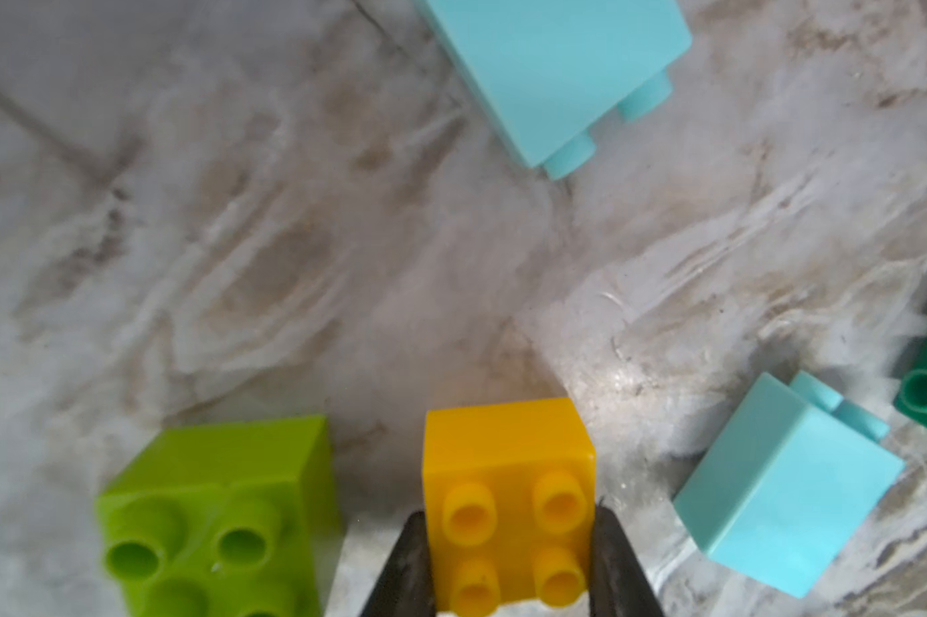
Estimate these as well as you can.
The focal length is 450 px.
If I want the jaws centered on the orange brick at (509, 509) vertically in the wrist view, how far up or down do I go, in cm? 1.5 cm up
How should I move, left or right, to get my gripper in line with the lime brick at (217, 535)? Left
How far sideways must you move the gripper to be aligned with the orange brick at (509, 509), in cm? 0.1 cm to the left
